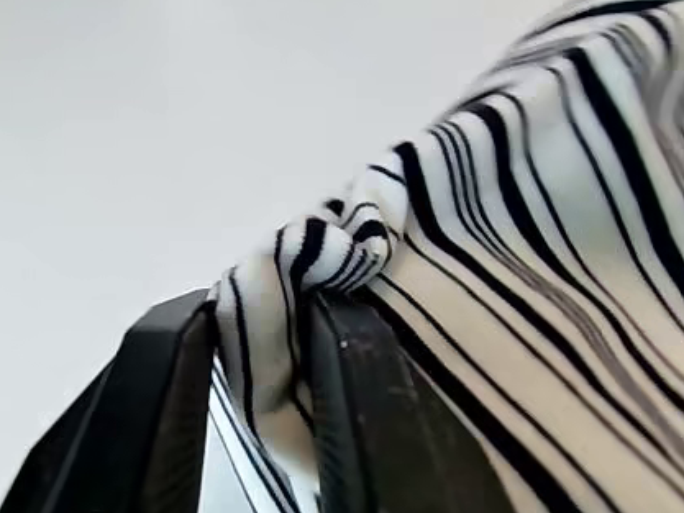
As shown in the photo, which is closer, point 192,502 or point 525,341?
point 192,502

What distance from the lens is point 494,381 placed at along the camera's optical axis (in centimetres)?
9.6

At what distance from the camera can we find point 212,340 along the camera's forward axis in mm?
80

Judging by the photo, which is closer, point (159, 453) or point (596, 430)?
point (159, 453)

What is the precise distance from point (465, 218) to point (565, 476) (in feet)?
0.168

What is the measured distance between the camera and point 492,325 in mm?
102

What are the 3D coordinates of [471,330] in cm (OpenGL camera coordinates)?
(2.5, -1.5, -10.0)

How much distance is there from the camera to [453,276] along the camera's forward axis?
0.105 m

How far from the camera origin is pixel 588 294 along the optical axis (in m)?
0.111

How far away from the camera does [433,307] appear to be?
0.101m

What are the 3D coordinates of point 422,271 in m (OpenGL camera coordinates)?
(0.016, -0.003, -0.104)

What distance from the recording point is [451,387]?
0.309ft

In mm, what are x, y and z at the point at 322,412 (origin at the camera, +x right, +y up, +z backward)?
(-3, -23, -73)

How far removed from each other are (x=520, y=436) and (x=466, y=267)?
0.034m

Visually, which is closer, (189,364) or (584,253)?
(189,364)

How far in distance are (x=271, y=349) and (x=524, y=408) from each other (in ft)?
0.156

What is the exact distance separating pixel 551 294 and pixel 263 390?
0.206 ft

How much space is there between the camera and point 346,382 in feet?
0.215

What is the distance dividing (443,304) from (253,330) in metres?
0.039

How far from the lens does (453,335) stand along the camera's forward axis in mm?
99
